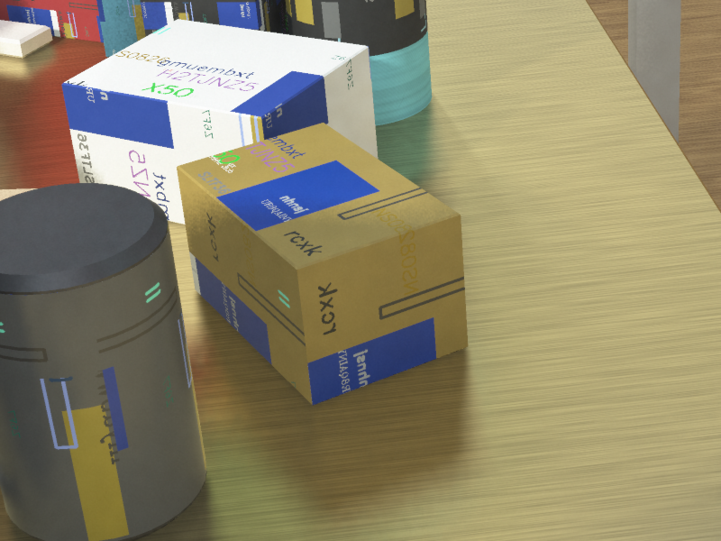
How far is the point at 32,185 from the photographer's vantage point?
2.685 feet

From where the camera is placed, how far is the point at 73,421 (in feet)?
1.702

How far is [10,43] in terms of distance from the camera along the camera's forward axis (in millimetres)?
982

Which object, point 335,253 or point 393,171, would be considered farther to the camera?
point 393,171

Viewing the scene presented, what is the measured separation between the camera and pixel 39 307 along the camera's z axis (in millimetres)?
498

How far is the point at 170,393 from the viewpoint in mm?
536

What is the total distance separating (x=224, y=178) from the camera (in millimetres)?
660

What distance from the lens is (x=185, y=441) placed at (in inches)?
21.66

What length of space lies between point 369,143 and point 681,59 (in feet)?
7.056

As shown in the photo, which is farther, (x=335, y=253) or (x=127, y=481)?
(x=335, y=253)

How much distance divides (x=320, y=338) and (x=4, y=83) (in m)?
0.422

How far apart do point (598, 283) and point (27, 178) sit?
31.8 cm

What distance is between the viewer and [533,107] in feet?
2.800

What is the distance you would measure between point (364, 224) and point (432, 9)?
420 millimetres

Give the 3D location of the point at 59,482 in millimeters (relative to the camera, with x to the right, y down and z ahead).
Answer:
(-102, 72, 532)

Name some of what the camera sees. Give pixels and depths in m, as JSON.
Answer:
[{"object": "box", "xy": [325, 260], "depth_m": 0.591}]

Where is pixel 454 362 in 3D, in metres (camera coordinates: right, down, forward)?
(0.038, 0.037, 0.636)

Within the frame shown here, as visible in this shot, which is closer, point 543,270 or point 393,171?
point 393,171
